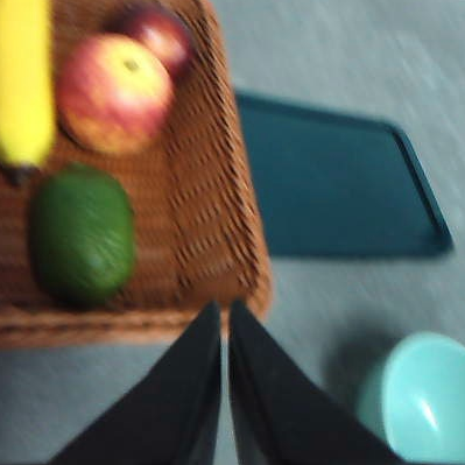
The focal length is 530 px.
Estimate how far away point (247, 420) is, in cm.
9.2
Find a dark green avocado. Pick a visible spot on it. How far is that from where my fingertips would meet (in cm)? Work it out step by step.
Where the fingertips would meet: at (229, 316), depth ~ 12.3 cm
Dark green avocado: at (83, 234), depth ~ 26.9 cm
Forward = object depth - fingertip depth = 26.9 - 12.3 = 14.6 cm
Right of the fingertips ~ -7.3 cm
Down from the fingertips ~ -0.7 cm
Total distance = sqrt(forward**2 + right**2 + down**2) = sqrt(14.6**2 + (-7.3)**2 + (-0.7)**2) = 16.3 cm
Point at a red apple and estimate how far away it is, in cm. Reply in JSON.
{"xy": [113, 91], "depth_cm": 31.5}
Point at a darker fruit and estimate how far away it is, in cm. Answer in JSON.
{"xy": [156, 32], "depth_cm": 35.8}
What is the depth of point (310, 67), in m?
0.565
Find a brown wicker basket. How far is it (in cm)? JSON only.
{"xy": [217, 202], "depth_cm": 34.4}
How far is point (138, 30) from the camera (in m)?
0.355
